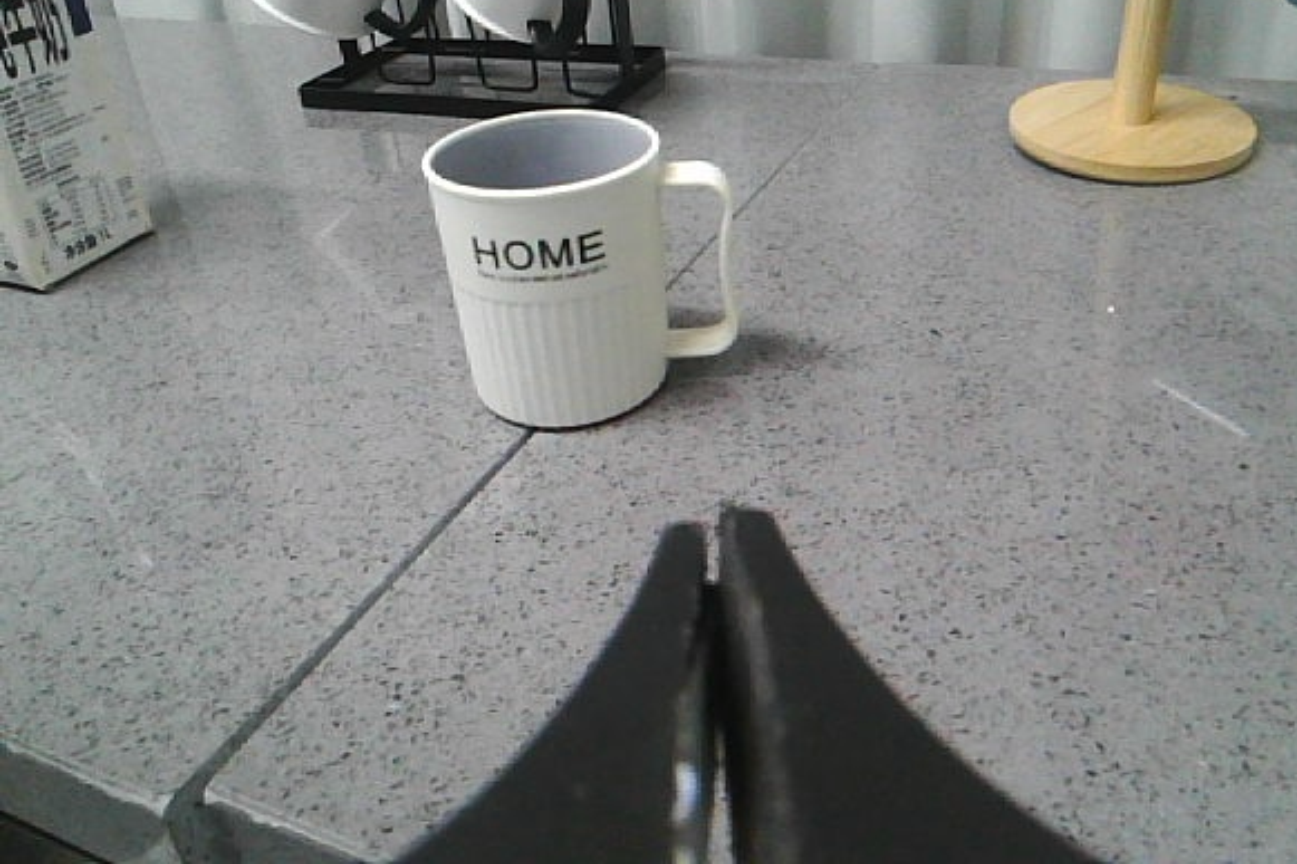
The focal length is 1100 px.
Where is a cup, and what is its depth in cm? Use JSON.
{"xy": [543, 195], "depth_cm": 35.1}
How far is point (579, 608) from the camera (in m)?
0.322
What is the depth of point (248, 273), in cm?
52.9
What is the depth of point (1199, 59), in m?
0.718
